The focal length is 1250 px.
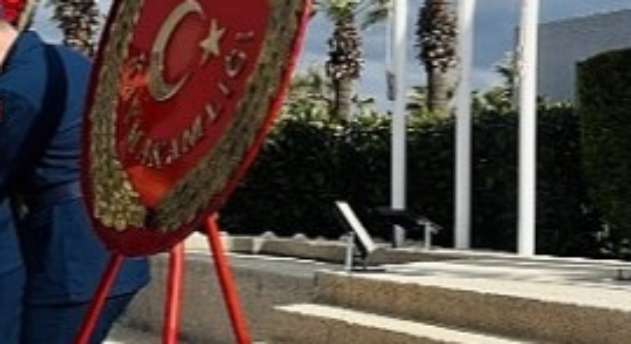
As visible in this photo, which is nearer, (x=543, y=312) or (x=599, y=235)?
(x=543, y=312)

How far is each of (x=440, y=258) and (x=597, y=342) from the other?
5292 millimetres

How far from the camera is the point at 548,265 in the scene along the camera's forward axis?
28.4 ft

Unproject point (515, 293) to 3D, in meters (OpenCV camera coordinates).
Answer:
(0.77, 0.47, 4.91)

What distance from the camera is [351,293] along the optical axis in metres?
5.69

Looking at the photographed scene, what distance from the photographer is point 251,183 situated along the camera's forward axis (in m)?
17.8

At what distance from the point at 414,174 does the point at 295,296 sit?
20.7 ft

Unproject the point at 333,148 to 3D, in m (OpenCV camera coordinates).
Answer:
(0.23, -0.32, 16.99)

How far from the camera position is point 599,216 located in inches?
565

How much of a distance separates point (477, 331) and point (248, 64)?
8.85ft

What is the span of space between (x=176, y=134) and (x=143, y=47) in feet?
1.03

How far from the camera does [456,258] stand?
31.5ft

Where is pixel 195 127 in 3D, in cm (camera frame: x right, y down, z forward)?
(-25, -9, 260)

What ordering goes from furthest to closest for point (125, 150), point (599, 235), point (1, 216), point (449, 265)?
point (599, 235) > point (449, 265) > point (1, 216) > point (125, 150)

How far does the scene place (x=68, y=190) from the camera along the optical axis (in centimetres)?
343

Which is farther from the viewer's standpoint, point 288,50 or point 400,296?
point 400,296

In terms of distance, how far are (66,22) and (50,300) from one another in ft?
78.4

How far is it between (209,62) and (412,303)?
292 cm

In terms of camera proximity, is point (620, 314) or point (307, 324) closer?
point (620, 314)

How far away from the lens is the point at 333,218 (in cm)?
1702

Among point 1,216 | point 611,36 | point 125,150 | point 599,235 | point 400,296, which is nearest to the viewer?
point 125,150

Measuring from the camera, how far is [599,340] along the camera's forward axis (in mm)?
4484

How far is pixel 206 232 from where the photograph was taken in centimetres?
266
